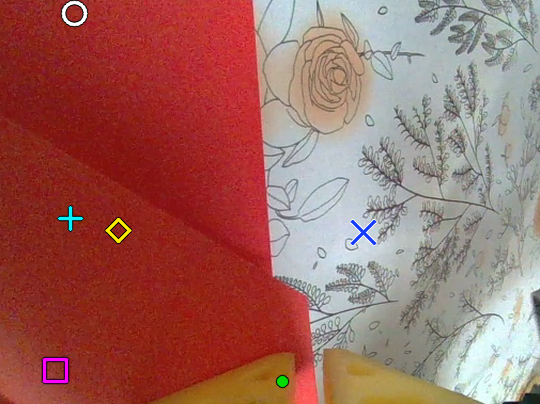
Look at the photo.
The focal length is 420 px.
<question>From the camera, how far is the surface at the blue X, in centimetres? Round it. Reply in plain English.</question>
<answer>Approximately 13 centimeters.</answer>
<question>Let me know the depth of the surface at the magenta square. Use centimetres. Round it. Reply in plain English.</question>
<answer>7 centimeters from the camera.</answer>
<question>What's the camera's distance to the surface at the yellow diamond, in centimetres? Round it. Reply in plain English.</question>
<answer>Looks like 7 centimeters.</answer>
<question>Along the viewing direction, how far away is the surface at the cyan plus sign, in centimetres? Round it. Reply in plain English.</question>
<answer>About 7 centimeters.</answer>
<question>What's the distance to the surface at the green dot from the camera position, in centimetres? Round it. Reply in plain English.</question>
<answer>That's 7 centimeters.</answer>
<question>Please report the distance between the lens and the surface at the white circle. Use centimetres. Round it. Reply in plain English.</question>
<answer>About 6 centimeters from the camera.</answer>
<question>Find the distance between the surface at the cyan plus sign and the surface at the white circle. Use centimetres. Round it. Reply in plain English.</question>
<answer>That's roughly 3 centimeters.</answer>
